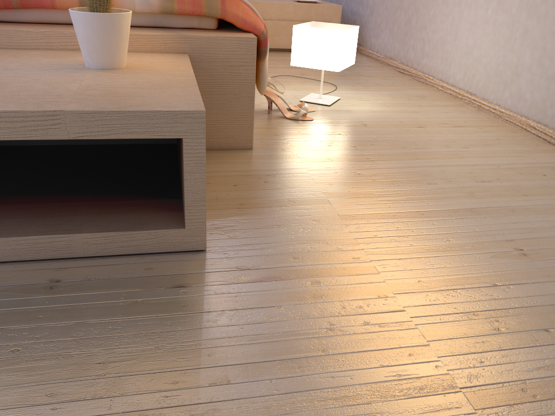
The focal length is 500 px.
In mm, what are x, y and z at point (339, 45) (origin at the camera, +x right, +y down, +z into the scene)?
(260, -678, 2099)

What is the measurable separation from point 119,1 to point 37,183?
631mm

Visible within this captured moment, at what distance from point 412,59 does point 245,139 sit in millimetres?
1768

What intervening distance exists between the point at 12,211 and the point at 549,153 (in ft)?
5.68

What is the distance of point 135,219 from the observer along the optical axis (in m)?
1.07

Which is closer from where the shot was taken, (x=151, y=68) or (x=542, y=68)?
(x=151, y=68)

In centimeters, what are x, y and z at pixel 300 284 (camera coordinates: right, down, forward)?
(4, 15, 98)

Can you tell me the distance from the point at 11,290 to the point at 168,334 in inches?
12.6

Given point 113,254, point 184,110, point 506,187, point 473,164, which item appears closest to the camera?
point 184,110

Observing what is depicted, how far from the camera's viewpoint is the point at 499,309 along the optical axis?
3.09ft

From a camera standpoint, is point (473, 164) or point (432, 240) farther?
point (473, 164)

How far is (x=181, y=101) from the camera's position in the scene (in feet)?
3.25

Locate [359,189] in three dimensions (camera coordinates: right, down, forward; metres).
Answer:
(0.23, -0.05, 1.43)

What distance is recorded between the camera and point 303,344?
826mm

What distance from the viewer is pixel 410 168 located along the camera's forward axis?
5.25 feet

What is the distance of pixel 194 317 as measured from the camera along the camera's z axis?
2.86 feet

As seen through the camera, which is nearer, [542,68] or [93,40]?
[93,40]

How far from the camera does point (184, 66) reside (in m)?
1.33

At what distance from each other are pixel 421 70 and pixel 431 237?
1999mm

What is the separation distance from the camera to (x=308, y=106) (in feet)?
7.34

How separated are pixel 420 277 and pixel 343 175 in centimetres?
55

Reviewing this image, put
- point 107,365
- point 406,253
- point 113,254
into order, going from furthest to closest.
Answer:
1. point 406,253
2. point 113,254
3. point 107,365

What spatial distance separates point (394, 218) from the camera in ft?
4.17
